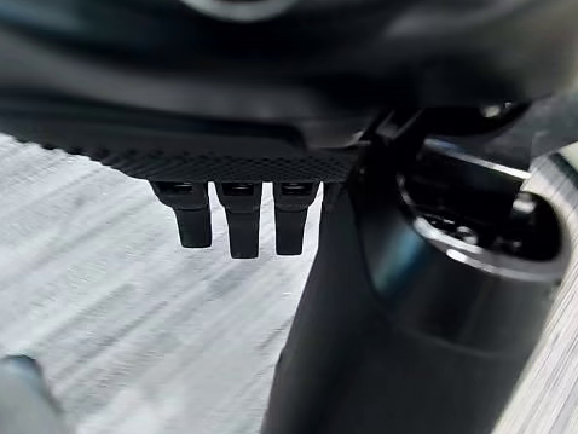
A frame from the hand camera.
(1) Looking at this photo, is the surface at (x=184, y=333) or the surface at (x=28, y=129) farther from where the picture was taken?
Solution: The surface at (x=184, y=333).
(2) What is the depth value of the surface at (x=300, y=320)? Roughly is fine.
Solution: About 83 mm.
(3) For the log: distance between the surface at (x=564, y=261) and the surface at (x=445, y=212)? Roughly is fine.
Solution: About 21 mm.
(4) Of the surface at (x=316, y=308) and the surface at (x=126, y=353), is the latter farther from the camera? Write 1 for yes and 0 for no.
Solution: 1
